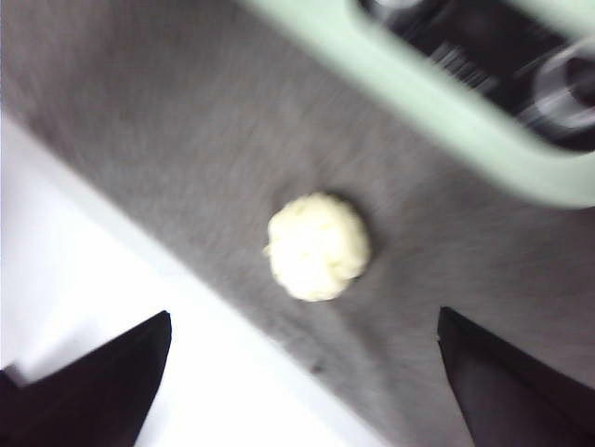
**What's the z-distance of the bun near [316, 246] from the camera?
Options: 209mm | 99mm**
209mm

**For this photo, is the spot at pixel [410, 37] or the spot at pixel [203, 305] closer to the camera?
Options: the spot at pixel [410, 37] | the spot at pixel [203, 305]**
the spot at pixel [410, 37]

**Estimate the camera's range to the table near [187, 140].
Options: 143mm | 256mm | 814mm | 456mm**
256mm

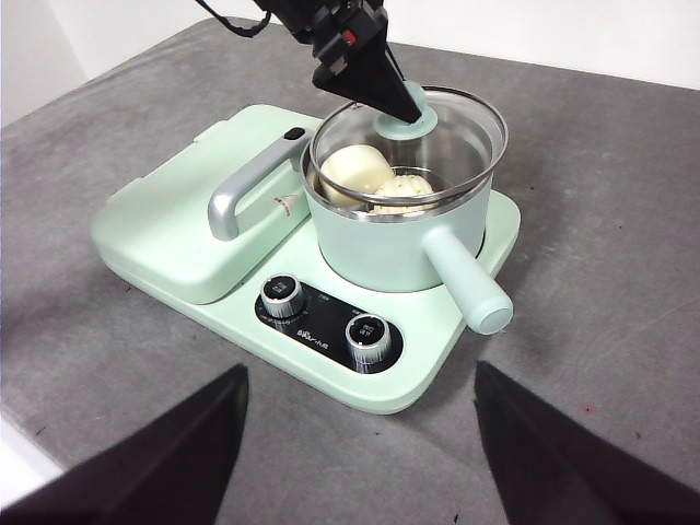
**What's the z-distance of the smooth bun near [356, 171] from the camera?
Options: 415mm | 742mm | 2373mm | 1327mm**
415mm

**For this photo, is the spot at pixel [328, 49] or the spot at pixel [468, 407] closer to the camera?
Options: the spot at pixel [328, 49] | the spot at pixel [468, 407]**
the spot at pixel [328, 49]

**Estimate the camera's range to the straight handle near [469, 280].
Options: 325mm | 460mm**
325mm

